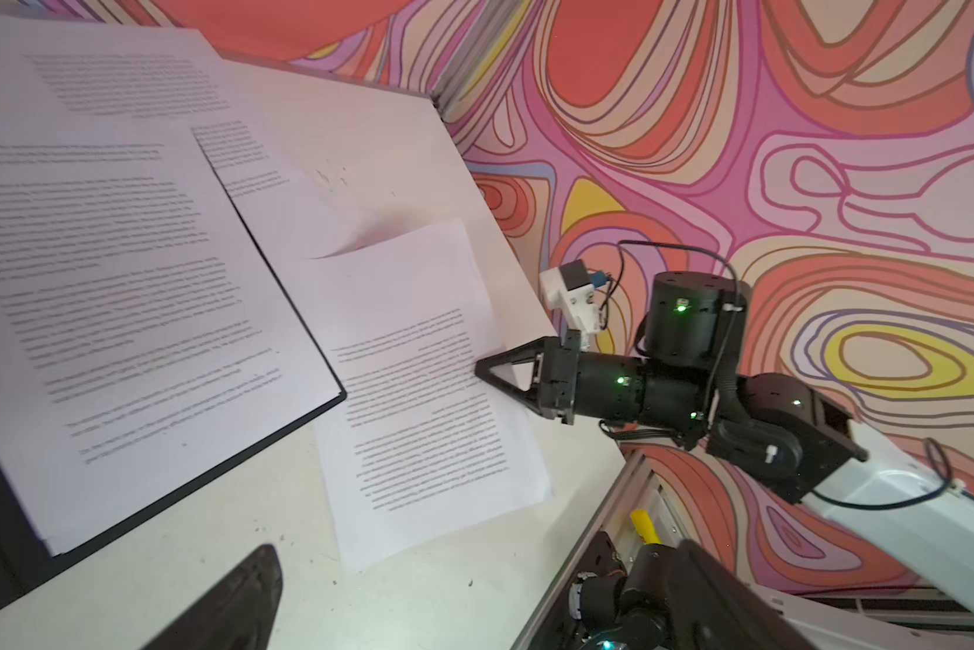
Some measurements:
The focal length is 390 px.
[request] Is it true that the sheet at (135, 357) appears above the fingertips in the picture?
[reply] yes
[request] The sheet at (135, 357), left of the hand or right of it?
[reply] left
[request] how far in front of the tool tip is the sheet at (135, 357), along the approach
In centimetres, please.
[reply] 20.9
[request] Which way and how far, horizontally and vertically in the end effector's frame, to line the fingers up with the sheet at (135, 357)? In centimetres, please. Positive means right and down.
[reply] -25.7, 5.6
